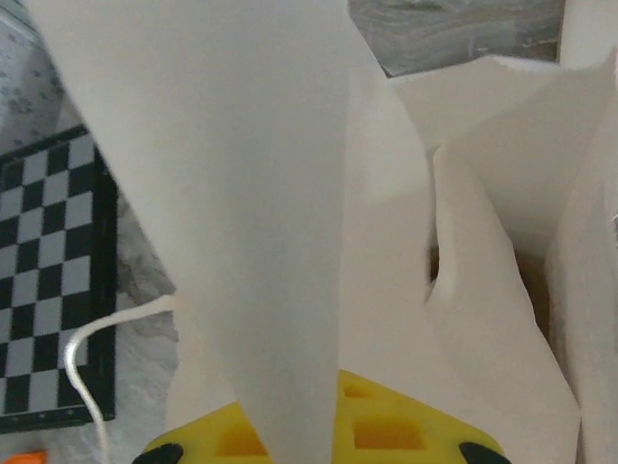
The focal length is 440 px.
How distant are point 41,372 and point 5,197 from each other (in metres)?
0.247

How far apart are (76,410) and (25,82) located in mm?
497

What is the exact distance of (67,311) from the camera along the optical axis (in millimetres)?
488

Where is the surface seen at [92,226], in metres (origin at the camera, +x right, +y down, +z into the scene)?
(-0.250, -0.006, 0.506)

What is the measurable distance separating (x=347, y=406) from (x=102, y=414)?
0.481 meters

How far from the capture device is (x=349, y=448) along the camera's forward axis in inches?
2.46

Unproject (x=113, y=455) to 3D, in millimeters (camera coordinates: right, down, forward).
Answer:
(-209, 239, 468)

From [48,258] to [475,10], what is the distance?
1.800 ft

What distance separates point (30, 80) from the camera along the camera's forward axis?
2.185 ft

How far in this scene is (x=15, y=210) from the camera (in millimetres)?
564

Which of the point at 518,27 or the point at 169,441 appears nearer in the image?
the point at 169,441

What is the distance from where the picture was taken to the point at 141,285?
51.0 cm

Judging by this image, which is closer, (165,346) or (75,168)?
(165,346)

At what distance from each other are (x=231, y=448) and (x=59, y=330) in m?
0.498

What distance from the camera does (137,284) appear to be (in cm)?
51.2

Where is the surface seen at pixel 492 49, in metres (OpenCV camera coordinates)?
(0.179, -0.178, 0.421)

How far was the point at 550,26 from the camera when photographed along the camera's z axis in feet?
1.329

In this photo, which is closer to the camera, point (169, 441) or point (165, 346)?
point (169, 441)

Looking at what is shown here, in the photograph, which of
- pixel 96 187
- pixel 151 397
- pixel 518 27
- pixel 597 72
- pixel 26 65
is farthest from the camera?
pixel 26 65

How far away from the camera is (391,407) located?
0.074m

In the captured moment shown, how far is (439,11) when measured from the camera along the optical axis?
45.3cm

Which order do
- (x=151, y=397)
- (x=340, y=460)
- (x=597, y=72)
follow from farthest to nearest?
(x=151, y=397) → (x=597, y=72) → (x=340, y=460)

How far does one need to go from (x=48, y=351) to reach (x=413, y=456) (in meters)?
0.529
